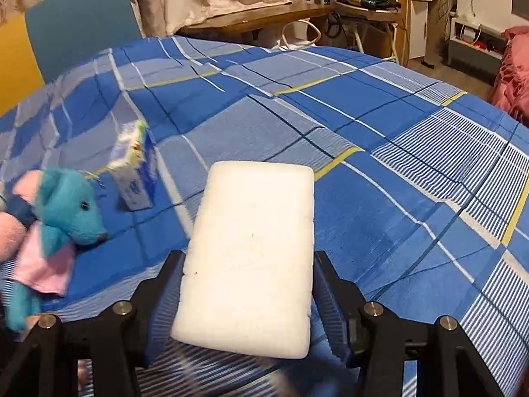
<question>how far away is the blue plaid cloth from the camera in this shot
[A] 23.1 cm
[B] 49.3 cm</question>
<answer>A</answer>
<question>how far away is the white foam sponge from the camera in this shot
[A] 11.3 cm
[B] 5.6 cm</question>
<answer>A</answer>
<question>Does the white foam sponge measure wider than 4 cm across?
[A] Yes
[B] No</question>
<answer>A</answer>
